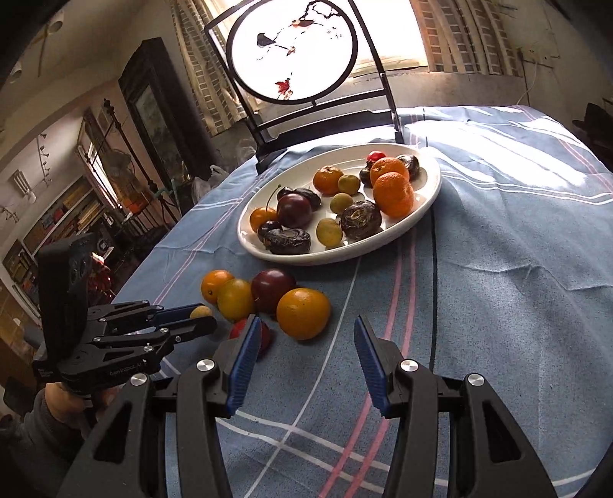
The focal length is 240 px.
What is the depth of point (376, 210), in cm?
21.1
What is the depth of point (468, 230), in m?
0.18
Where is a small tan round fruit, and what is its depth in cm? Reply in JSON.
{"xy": [341, 201], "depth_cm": 25.3}
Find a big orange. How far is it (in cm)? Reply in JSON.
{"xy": [392, 190], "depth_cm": 20.3}
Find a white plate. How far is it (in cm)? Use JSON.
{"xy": [349, 159], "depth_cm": 34.9}
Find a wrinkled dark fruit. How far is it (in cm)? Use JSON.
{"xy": [360, 220], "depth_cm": 21.2}
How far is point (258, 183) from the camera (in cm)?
47.7
